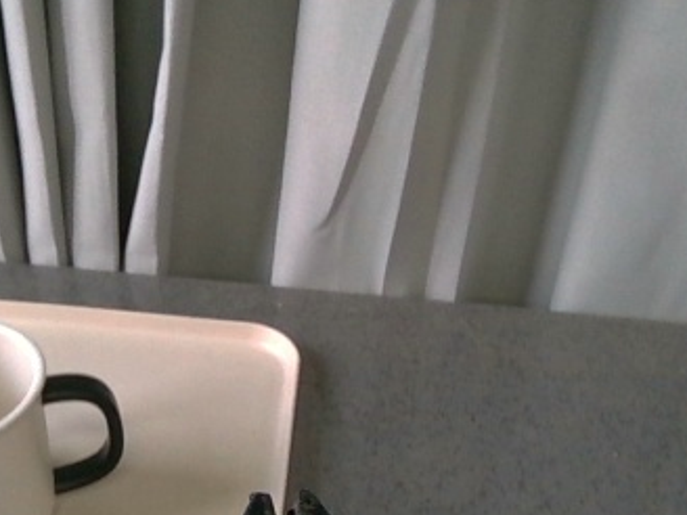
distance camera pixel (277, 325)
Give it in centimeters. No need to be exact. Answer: I'd estimate 55 cm.
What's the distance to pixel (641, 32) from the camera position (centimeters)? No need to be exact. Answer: I'd say 49 cm.
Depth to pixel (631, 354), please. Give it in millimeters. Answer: 557 mm from the camera.
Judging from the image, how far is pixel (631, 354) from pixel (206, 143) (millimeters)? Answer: roughly 304 mm
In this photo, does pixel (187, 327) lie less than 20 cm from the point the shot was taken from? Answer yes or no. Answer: No
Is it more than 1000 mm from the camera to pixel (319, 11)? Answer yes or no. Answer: No
